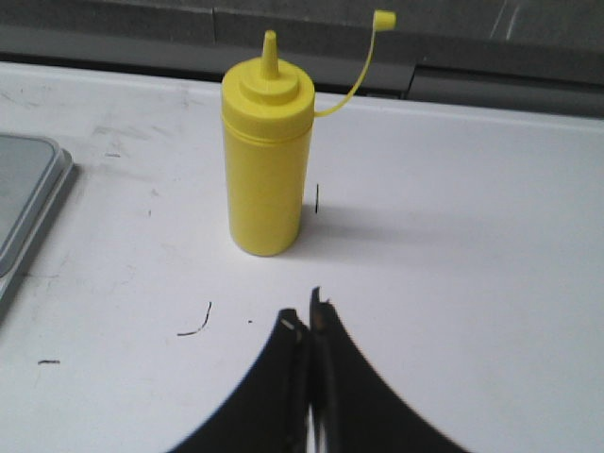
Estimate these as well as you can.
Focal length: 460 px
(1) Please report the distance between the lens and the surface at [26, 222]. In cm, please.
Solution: 37 cm.
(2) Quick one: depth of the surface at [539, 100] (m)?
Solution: 0.56 m.
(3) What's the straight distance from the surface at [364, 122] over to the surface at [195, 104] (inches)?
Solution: 8 in.
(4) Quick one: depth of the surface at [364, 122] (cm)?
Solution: 53 cm.
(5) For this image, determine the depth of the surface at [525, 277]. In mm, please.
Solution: 419 mm.
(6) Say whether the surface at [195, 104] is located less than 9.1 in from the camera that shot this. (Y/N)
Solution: N.
